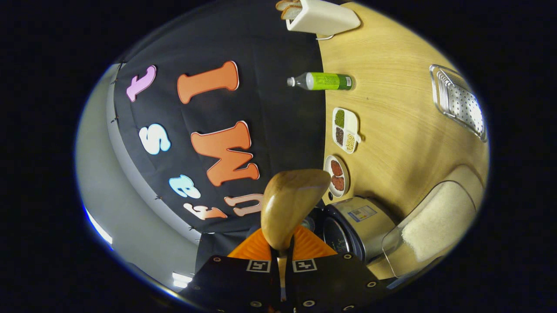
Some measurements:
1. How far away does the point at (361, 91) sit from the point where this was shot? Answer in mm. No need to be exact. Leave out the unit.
301
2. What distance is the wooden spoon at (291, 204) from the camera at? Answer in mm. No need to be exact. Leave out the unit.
78
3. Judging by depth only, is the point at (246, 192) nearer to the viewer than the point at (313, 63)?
no
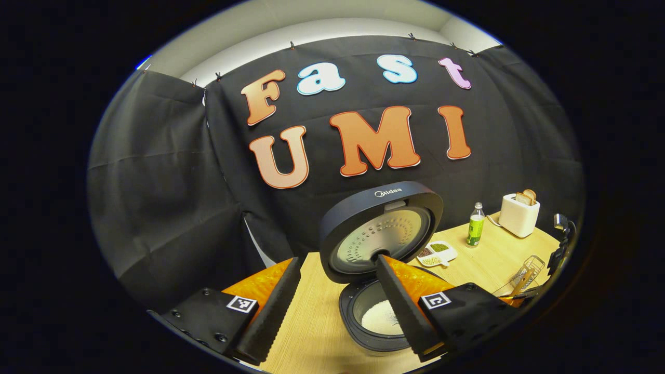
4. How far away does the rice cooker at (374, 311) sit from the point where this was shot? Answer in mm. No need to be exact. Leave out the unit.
255
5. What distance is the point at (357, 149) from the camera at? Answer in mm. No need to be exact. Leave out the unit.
708
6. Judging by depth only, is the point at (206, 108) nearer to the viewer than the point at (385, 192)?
no
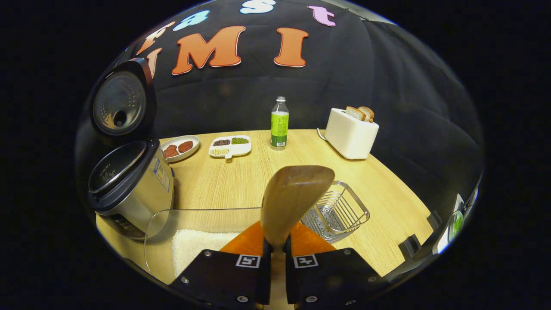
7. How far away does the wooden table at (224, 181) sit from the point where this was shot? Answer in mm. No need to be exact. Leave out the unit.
344
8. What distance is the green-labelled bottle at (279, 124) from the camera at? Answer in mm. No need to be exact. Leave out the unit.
452
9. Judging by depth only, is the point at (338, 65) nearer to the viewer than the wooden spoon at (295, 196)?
no
